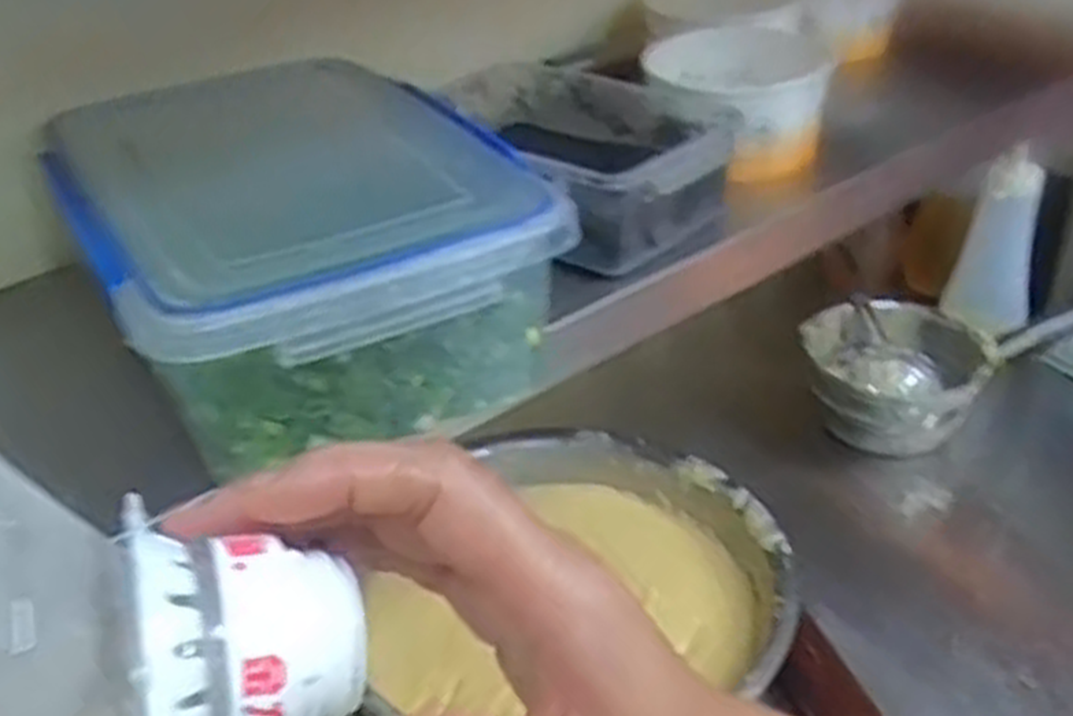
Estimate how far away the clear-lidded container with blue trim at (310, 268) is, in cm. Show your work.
Endpoints: (109, 303), (572, 200)
Physical span ≈ 24.7 cm
Apparent span = √((572 - 109)² + (303 - 200)²) = 474 px
Focal length ≈ 1090 px
Depth = focal length × physical span / apparent span = 1090 × 24.7 / 474 = 56.8 cm
